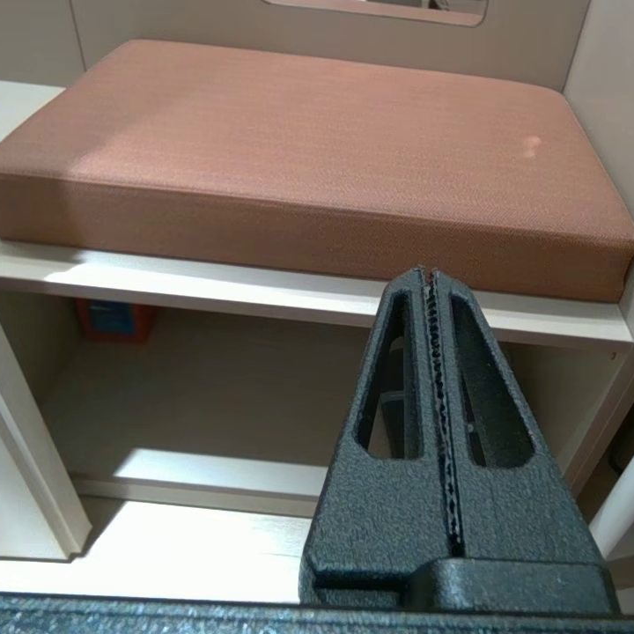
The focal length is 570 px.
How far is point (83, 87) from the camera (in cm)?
69.8
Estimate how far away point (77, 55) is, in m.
0.893
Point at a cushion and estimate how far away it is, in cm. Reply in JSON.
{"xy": [306, 158], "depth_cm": 61.5}
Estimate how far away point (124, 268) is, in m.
0.596
